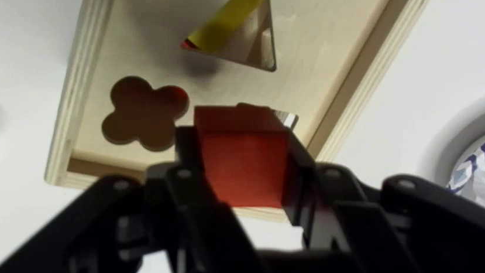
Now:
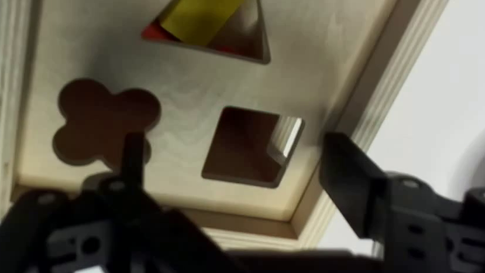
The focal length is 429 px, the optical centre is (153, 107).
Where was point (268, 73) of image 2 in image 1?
[274, 78]
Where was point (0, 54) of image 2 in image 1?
[77, 60]
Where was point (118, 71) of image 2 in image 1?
[159, 72]
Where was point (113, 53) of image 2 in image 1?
[158, 60]
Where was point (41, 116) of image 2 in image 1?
[96, 105]
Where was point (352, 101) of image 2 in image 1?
[337, 101]
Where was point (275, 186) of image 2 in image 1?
hidden
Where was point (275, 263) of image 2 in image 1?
on the gripper
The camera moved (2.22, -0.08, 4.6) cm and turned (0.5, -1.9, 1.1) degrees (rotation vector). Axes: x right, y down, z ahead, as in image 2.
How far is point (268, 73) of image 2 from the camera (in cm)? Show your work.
Match in image 1: (274, 78)
Lens distortion: small
Without the rotation = (274, 78) rotated by (-0.5, 1.9, -1.1) degrees = (289, 79)
Disparity in x = 289 − 268 = 21 px
Pixels from centre = 289 − 153 = 136 px
Depth = (focal length × move right − pixels from centre × move ahead) / disparity = (429 × 2.22 − 136 × 4.6) / 21 = (952.38 − 625.6) / 21 = 326.78 / 21 = 15.6 cm
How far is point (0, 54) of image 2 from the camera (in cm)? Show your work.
Match in image 1: (77, 60)
Lens distortion: small
Without the rotation = (77, 60) rotated by (-0.5, 1.9, -1.1) degrees = (91, 65)
Disparity in x = 91 − 0 = 91 px
Pixels from centre = 91 − 153 = -62 px
Depth = (focal length × move right − pixels from centre × move ahead) / disparity = (429 × 2.22 − (-62) × 4.6) / 91 = (952.38 − (-285.2)) / 91 = 1237.58 / 91 = 13.6 cm
